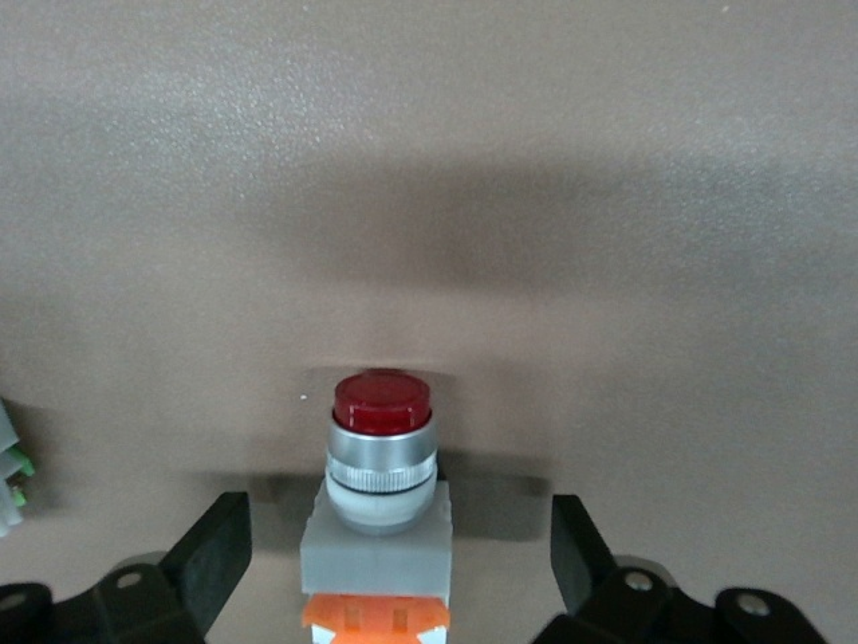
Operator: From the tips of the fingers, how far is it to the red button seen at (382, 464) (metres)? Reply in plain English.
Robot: The red button seen at (382, 464) sits 0.055 metres from the gripper's fingertips.
